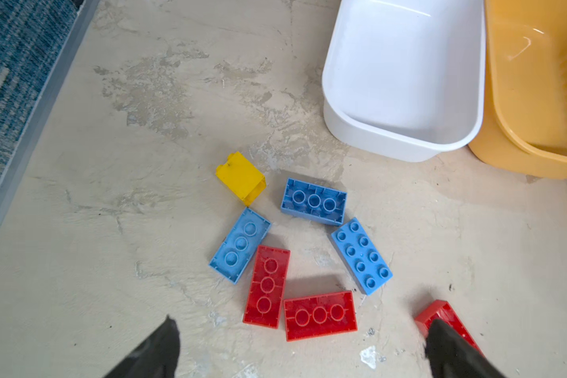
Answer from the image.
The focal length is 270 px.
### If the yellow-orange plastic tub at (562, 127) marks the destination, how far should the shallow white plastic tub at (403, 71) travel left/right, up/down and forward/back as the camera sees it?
Right: 198 mm, down: 71 mm, back: 12 mm.

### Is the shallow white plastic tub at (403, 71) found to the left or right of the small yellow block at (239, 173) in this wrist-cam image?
Right.

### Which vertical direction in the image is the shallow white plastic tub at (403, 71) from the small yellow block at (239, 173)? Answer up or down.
Up.

